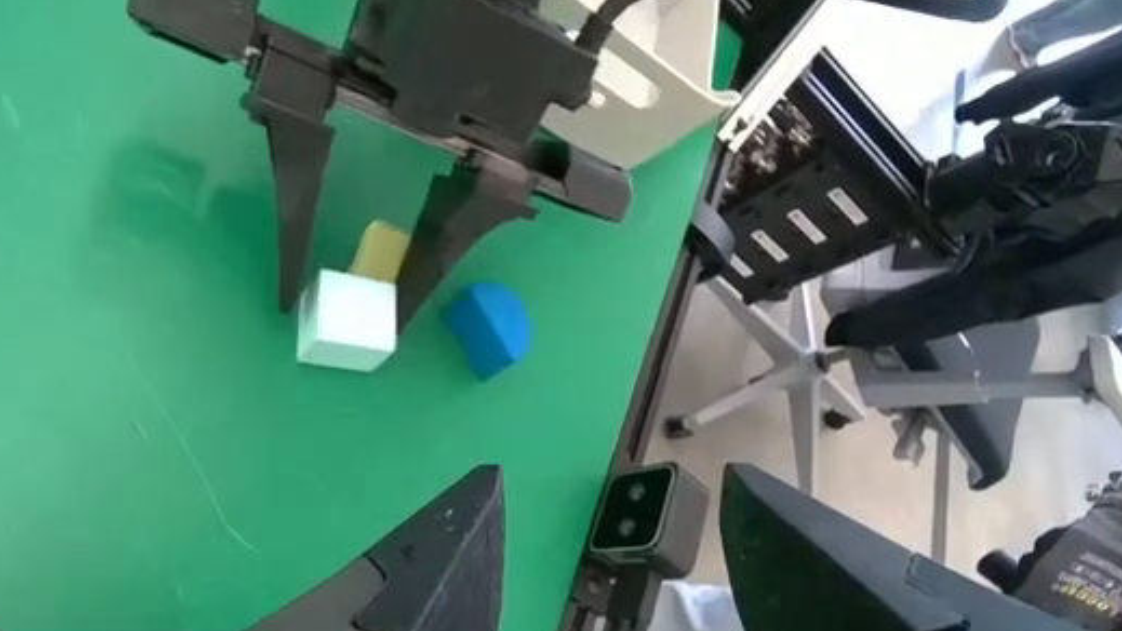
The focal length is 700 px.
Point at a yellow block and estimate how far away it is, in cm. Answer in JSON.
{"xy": [381, 249], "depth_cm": 28.2}
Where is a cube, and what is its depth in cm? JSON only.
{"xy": [349, 325], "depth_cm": 26.5}
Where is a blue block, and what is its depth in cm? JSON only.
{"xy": [483, 316], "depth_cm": 30.5}
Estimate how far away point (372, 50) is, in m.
0.23
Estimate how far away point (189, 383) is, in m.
0.25
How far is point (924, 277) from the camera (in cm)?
104.1
